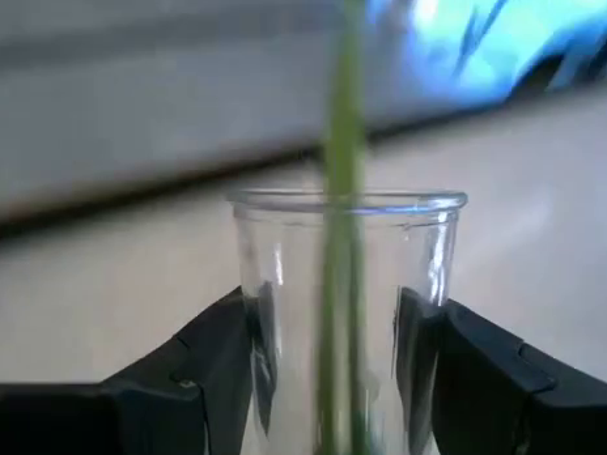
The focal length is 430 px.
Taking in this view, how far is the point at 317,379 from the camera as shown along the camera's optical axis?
0.08 metres

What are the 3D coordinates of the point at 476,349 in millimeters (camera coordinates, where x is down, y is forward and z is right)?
(20, 71, 29)

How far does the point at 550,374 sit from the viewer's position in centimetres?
6.4

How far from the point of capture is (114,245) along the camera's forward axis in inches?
11.58

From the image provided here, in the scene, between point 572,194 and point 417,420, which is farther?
point 572,194

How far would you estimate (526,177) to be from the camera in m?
0.42

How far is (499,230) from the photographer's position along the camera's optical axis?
0.38 meters

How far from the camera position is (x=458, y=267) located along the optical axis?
34.9 centimetres

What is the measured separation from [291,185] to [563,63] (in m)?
0.40

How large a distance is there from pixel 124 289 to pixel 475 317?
25.1 centimetres

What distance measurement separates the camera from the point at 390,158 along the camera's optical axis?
0.39 metres

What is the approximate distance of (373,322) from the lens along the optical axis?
0.273ft

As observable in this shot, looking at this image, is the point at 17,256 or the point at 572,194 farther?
the point at 572,194

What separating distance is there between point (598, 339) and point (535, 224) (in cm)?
10.7

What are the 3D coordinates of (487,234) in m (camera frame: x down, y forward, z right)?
(0.006, 0.373, 0.159)

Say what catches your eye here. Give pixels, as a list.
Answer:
- clear glass vase [344, 300]

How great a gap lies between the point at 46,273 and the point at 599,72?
643 millimetres

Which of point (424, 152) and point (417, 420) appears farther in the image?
point (424, 152)
